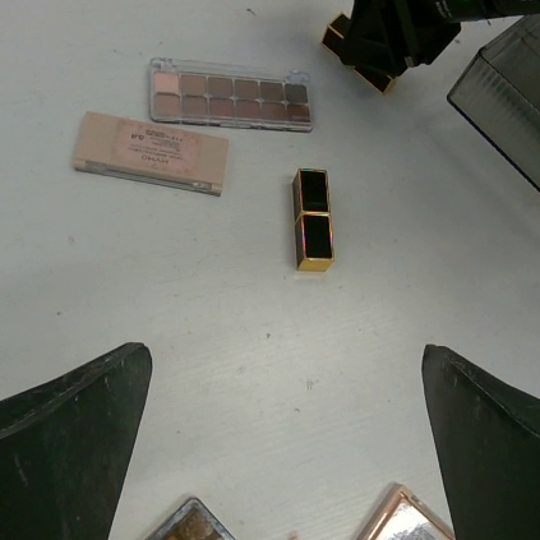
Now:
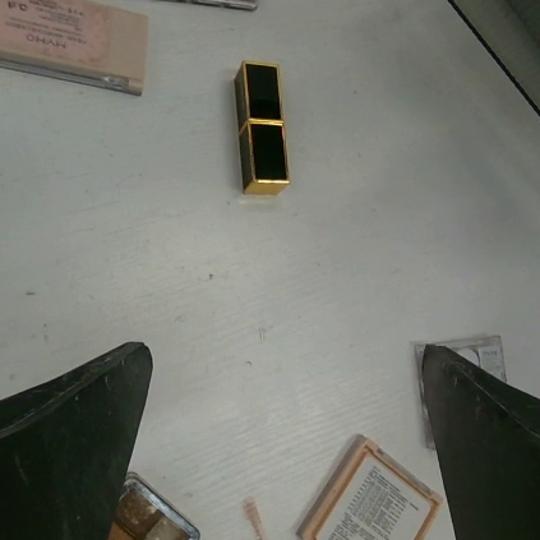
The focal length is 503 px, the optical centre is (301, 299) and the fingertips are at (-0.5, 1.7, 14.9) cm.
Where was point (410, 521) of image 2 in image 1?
out of view
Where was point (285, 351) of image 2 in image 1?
[329, 402]
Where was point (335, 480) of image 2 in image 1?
[372, 522]
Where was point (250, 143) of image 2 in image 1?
[302, 230]
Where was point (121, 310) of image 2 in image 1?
[195, 360]
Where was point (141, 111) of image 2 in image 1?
[219, 208]
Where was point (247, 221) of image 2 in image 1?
[299, 292]
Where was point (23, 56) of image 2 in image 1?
[138, 170]
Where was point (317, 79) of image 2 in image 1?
[359, 181]
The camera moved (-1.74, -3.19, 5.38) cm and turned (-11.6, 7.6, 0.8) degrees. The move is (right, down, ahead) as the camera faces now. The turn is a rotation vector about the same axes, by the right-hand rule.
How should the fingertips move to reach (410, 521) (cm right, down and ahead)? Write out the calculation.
In image 1: out of view, so can't triangulate
Estimated depth ≈ 31.1 cm
Right of the camera = (x - centre x) × depth / focal length = (410 - 301) × 31.1 / 503 = 6.7 cm
Down from the camera = (y - centre y) × depth / focal length = (521 - 299) × 31.1 / 503 = 13.7 cm
From the fingertips = (right, down, depth) - fingertips = (6.7, 13.7, 31.1) - (-0.5, 1.7, 14.9) = (7.2, 12.0, 16.2) cm
Between the fingers? no
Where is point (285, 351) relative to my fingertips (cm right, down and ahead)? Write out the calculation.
In image 1: (329, 402)
Lens distortion: small
Corrected for the turn = (329, 402) rotated by (11.6, -7.6, -0.8) degrees = (263, 299)
Shift in y = 299 - 351 = -52 px
Pixels from centre = 299 - 299 = 0 px
Depth = (focal length × move down - pixels from centre × move ahead) / shift = (503 × (-3.19) - 0 × 5.38) / (-52) = (-1604.57 - 0) / (-52) = -1604.57 / (-52) = 30.9 cm
Right of the camera = (x - centre x) × depth / focal length = (285 - 301) × 30.9 / 503 = -1.0 cm
Down from the camera = (y - centre y) × depth / focal length = (351 - 299) × 30.9 / 503 = 3.2 cm
From the fingertips = (right, down, depth) - fingertips = (-1.0, 3.2, 30.9) - (-0.5, 1.7, 14.9) = (-0.5, 1.5, 16.0) cm
Between the fingers? no
